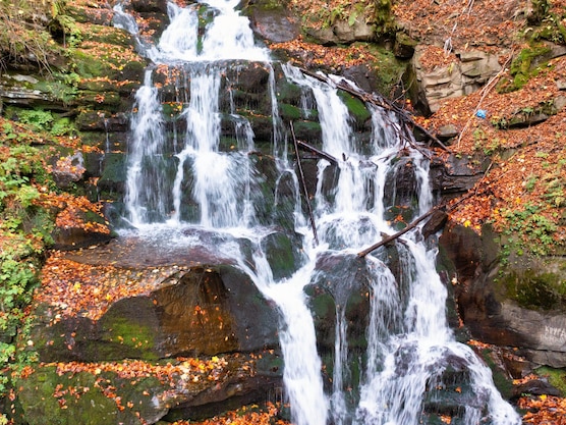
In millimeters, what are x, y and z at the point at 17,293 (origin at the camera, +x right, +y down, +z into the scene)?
(-3602, 1092, 5153)

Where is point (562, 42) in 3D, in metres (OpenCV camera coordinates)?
(6.12, -3.72, 8.43)

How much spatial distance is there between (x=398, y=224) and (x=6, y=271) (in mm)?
6935

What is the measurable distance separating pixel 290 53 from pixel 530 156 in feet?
23.8

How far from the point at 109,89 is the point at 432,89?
7.93m

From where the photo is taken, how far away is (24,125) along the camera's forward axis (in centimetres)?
751

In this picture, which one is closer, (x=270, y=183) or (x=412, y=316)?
(x=412, y=316)

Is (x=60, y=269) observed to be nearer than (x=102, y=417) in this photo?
No

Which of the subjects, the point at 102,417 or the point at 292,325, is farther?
the point at 292,325

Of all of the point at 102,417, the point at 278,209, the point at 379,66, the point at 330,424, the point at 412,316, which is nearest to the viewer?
the point at 102,417

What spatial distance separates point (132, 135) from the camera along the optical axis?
8.33m

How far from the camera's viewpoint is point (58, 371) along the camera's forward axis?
4.82m

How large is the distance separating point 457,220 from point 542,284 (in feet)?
6.03

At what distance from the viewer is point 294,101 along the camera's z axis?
9.48m

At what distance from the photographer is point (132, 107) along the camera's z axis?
8589 millimetres

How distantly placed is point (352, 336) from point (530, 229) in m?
3.48

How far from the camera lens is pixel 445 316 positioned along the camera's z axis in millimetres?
6970

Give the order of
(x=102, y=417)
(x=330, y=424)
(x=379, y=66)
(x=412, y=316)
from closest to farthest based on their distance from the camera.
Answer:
(x=102, y=417)
(x=330, y=424)
(x=412, y=316)
(x=379, y=66)

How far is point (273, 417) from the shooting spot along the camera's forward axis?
5441 mm

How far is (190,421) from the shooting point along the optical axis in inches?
197

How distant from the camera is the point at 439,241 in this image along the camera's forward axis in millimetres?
7628

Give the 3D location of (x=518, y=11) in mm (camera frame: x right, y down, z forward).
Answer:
(5716, -4866, 9335)

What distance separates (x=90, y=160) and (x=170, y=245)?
2.75 meters
